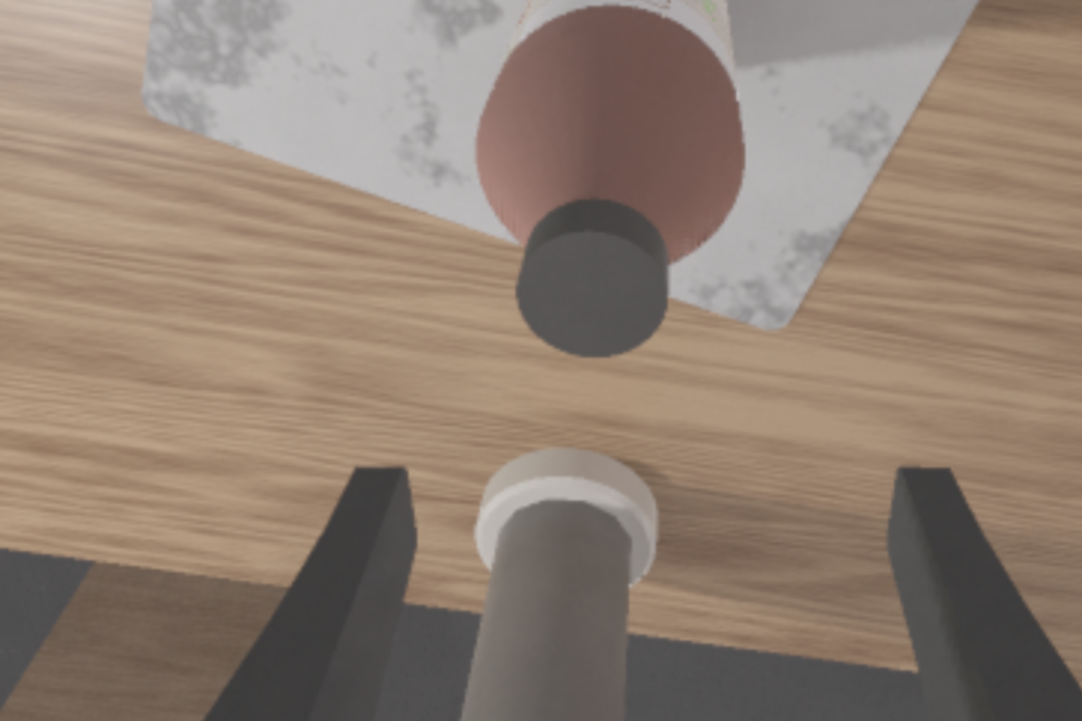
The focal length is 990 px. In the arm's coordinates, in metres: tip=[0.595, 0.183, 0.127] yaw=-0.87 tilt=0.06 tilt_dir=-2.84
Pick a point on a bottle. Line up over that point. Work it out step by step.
Bottle: at (615, 126)
Where the gripper would land: (661, 162)
Error right in the image ≈ -0.010 m
Error up in the image ≈ 0.007 m
Image right, in the arm's axes = (cos(yaw), sin(yaw)) = (cos(-0.87), sin(-0.87)) = (0.645, -0.764)
Image up, in the arm's axes = (-sin(yaw), cos(yaw)) = (0.764, 0.645)
Move = error right · image right + error up · image up = -0.010 · (0.645, -0.764) + 0.007 · (0.764, 0.645) = (-0.001, 0.012) m
Goal = tip + move = (0.595, 0.183) + (-0.001, 0.012) = (0.594, 0.195) m
Distance to move = √((-0.001)² + 0.012²) = 0.012 m
Already lined up (within 0.02 m)? 0.012 < 0.02, so yes
